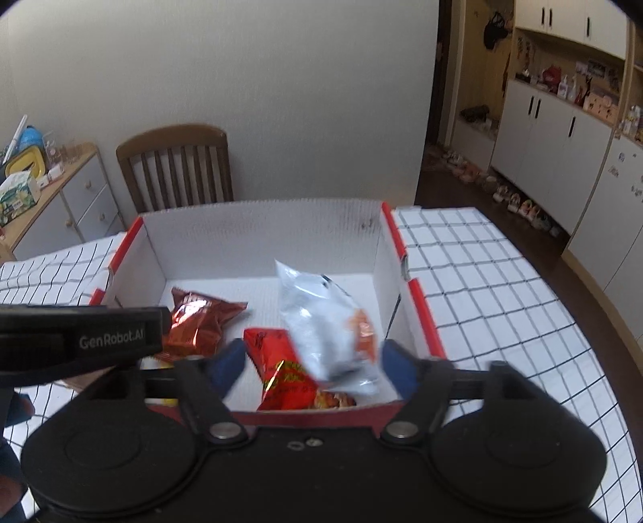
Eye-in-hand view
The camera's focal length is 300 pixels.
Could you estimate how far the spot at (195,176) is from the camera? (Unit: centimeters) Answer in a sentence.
The spot at (195,176) lies at roughly 96.1 cm from the camera.
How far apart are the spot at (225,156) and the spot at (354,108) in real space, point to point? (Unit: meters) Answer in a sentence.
Between the spot at (225,156) and the spot at (354,108), the distance is 0.476 m.
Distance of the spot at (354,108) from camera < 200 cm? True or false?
true
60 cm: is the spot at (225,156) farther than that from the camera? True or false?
true
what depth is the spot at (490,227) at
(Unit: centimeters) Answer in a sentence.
The z-distance from the camera to the spot at (490,227) is 44.7 cm.
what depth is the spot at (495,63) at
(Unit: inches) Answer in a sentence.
From the viewpoint of this photo, the spot at (495,63) is 71.0 in away.
